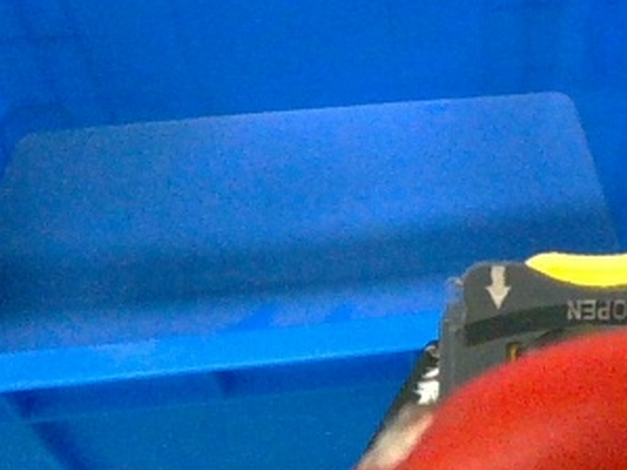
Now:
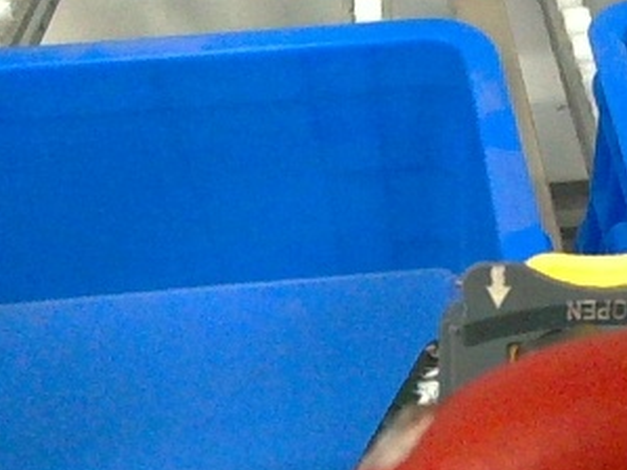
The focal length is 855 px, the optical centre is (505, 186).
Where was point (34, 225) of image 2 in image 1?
[264, 45]
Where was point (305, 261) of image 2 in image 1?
[453, 82]
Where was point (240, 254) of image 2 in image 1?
[407, 75]
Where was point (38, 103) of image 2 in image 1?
out of view
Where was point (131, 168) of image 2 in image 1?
out of view
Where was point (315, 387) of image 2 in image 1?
[469, 165]
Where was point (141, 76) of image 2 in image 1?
out of view
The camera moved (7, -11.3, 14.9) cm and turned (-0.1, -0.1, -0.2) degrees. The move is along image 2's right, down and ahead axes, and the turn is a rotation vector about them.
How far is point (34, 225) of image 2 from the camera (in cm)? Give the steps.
In image 1: (264, 45)
Lens distortion: small
Corrected for the turn = (264, 45) rotated by (0.1, 0.1, 0.2) degrees = (266, 43)
Parallax in x = 266 - 34 = 232 px
Pixels from centre = 266 - 505 = -239 px
Depth = (focal length * move right - pixels from centre * move ahead) / parallax = (855 * 7 - (-239) * 14.9) / 232 = (5985 - (-3561.1)) / 232 = 9546.1 / 232 = 41.1 cm
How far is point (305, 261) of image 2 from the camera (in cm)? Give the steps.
In image 1: (453, 82)
Lens distortion: small
Corrected for the turn = (453, 82) rotated by (0.1, 0.1, 0.2) degrees = (455, 80)
Parallax in y = 80 - 261 = -181 px
Pixels from centre = 80 - 186 = -106 px
Depth = (focal length * move down - pixels from centre * move ahead) / parallax = (855 * (-11.3) - (-106) * 14.9) / (-181) = (-9661.5 - (-1579.4)) / (-181) = -8082.1 / (-181) = 44.7 cm
